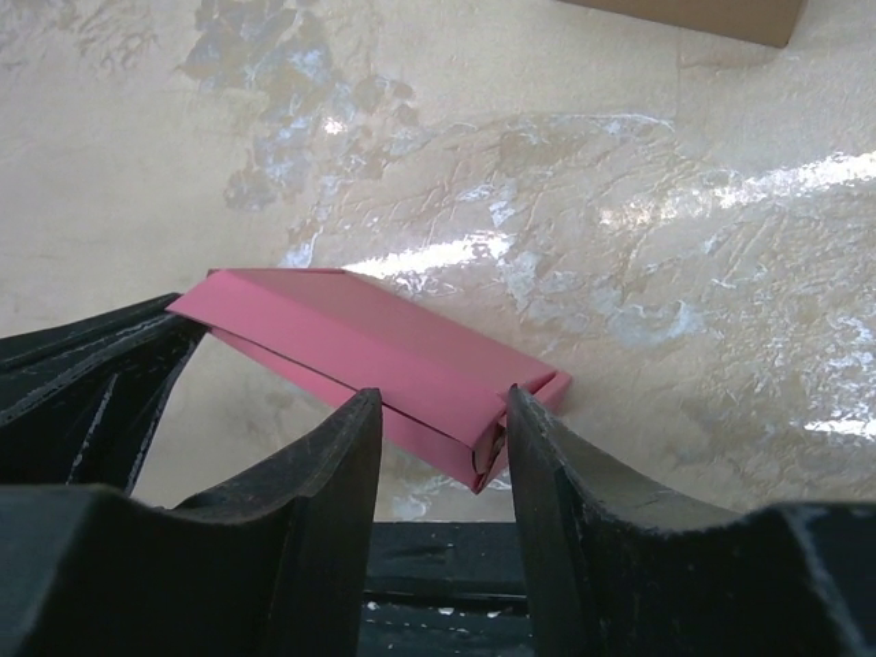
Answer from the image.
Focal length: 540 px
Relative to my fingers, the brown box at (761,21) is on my right.
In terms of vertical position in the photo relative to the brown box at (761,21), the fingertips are further down.
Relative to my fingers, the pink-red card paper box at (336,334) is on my left.
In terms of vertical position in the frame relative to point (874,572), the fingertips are further up.
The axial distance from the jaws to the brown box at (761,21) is 0.12 metres.
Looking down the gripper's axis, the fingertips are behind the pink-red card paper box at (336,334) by 0.04 metres.
